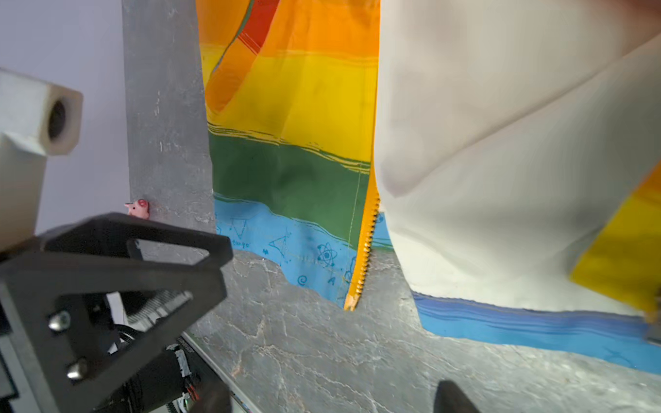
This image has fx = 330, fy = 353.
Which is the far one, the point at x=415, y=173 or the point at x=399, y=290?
Comparing the point at x=399, y=290 and the point at x=415, y=173, the more distant object is the point at x=399, y=290.
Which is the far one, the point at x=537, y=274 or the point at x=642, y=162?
Comparing the point at x=642, y=162 and the point at x=537, y=274, the more distant object is the point at x=537, y=274.
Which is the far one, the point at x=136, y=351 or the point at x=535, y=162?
Comparing the point at x=535, y=162 and the point at x=136, y=351, the more distant object is the point at x=136, y=351.
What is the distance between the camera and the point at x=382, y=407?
The range from the camera to the point at x=382, y=407 is 218 millimeters.
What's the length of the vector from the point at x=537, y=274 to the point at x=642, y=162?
The segment joining the point at x=537, y=274 and the point at x=642, y=162 has a length of 48 millimeters.
